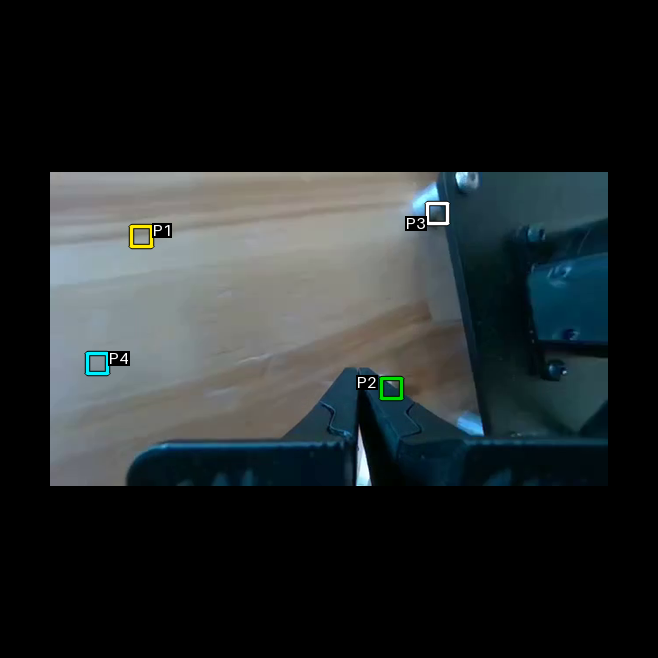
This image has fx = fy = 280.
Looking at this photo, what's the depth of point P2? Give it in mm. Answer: Roughly 86 millimetres
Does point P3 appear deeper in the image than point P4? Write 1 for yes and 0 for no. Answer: 1
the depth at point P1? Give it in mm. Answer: Roughly 103 millimetres
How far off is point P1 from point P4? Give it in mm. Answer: Roughly 47 millimetres
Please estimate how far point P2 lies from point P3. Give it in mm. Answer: Roughly 102 millimetres
